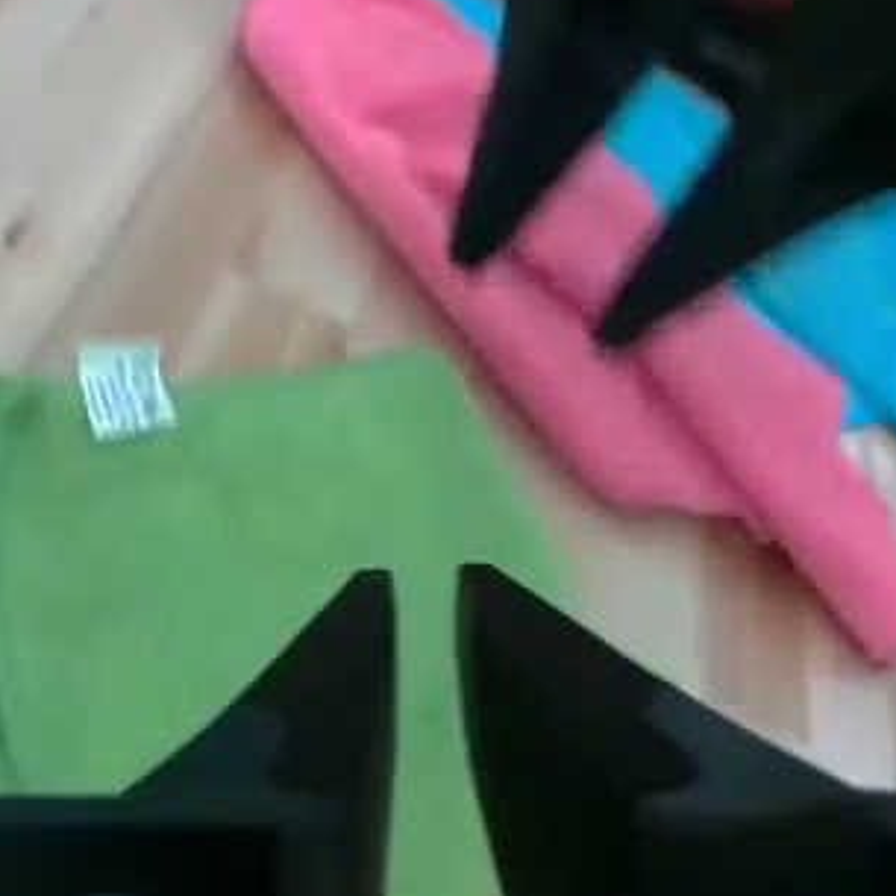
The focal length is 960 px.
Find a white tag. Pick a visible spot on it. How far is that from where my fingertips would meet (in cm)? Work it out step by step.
Where the fingertips would meet: at (420, 610), depth ~ 11.0 cm
White tag: at (124, 392), depth ~ 24.5 cm
Ahead = object depth - fingertip depth = 24.5 - 11.0 = 13.5 cm
Right of the fingertips ~ -6.3 cm
Down from the fingertips ~ -3.2 cm
Distance = sqrt(ahead**2 + right**2 + down**2) = sqrt(13.5**2 + (-6.3)**2 + (-3.2)**2) = 15.2 cm
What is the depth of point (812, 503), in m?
0.31
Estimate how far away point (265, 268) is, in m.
0.31
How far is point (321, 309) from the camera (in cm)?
30.6
